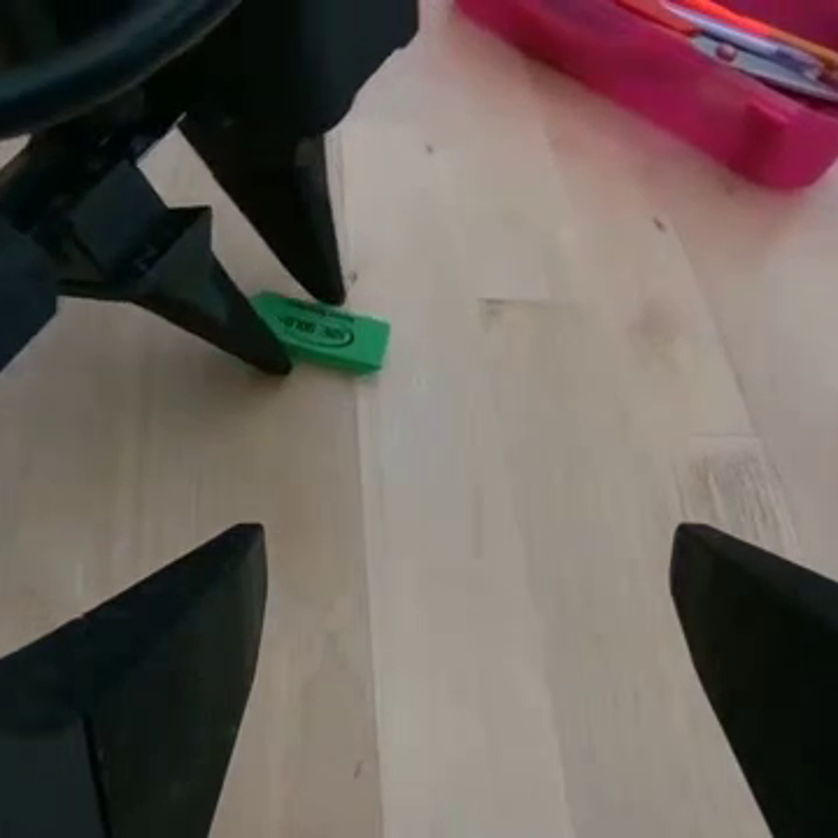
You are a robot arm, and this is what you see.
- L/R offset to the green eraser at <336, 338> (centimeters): left by 3
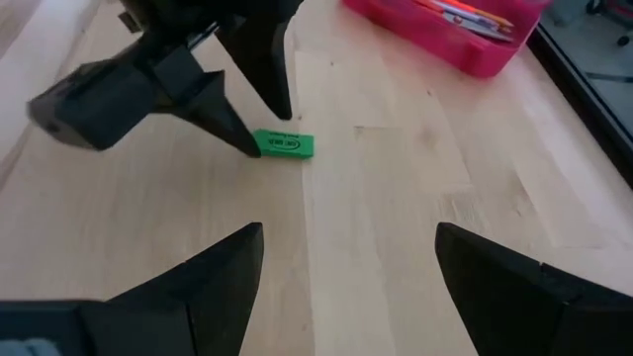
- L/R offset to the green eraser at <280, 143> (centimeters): left by 4
